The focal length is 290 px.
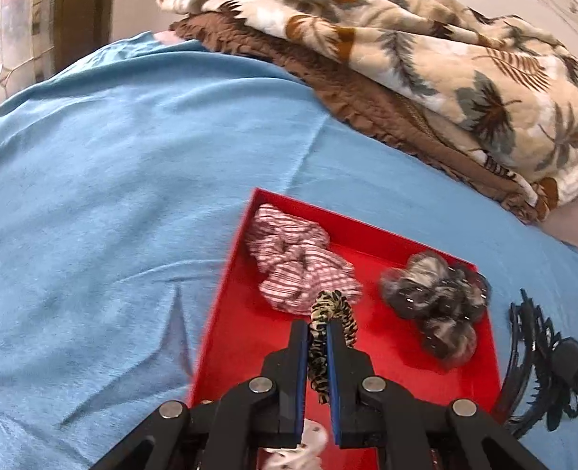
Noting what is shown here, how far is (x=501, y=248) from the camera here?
0.360 meters

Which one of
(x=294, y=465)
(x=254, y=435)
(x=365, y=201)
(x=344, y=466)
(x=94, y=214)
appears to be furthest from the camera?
(x=365, y=201)

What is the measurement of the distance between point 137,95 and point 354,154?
1.067 feet

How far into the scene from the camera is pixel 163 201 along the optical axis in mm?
242

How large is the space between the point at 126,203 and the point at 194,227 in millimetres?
69

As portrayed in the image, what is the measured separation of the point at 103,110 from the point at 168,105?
3.63 inches

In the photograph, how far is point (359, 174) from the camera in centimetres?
35.8

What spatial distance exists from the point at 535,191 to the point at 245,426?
0.660m

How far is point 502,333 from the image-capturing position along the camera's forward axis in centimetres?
25.6

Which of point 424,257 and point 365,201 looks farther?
point 365,201

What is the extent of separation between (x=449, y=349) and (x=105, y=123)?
0.431m

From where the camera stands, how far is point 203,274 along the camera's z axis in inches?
8.35

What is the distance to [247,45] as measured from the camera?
1.481ft

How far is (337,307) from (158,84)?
0.421 meters

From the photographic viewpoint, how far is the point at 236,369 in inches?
6.66

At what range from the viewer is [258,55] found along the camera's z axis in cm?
45.4

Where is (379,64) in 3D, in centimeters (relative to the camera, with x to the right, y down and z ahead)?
(12.7, -25.5, 36.3)

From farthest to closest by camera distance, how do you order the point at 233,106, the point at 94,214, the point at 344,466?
the point at 233,106, the point at 94,214, the point at 344,466

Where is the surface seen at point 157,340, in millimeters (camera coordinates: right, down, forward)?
(-88, 68, 169)

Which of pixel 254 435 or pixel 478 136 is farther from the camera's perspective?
pixel 478 136

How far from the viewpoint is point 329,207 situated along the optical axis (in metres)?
0.300

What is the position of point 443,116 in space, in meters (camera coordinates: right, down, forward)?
(0.236, -0.190, 0.383)

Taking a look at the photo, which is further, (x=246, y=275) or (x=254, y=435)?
(x=246, y=275)
